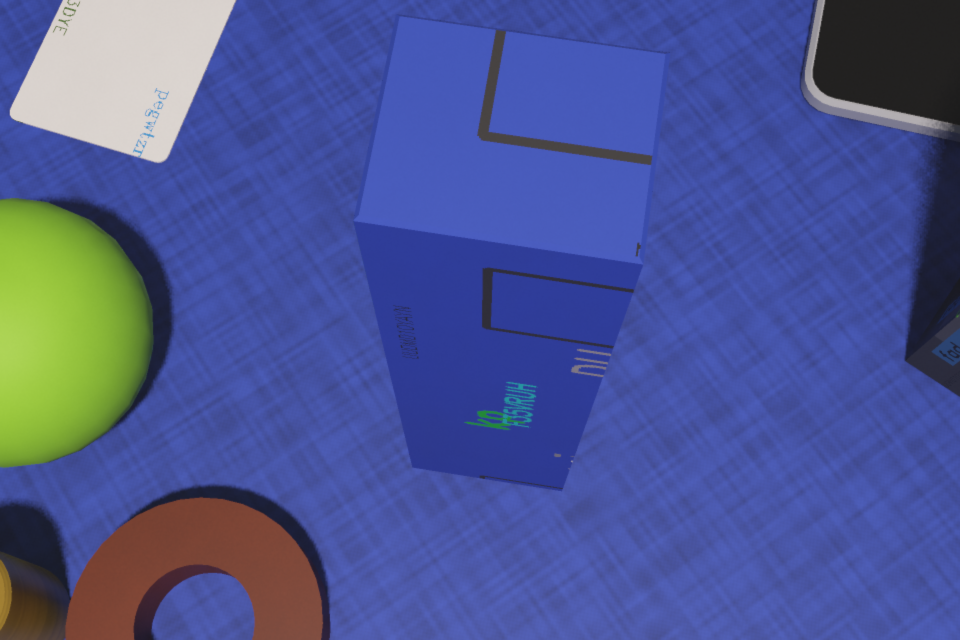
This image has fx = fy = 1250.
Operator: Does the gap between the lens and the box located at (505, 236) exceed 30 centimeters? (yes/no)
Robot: No
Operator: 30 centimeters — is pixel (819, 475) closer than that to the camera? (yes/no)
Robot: No
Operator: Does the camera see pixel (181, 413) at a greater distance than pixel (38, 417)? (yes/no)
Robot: Yes
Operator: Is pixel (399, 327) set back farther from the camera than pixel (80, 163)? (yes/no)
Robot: No
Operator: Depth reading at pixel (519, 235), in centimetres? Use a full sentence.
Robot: Pixel (519, 235) is at a depth of 19 centimeters.
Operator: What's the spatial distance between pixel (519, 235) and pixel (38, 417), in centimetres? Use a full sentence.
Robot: The distance separating pixel (519, 235) and pixel (38, 417) is roughly 18 centimeters.
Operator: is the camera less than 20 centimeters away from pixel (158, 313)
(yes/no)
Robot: No
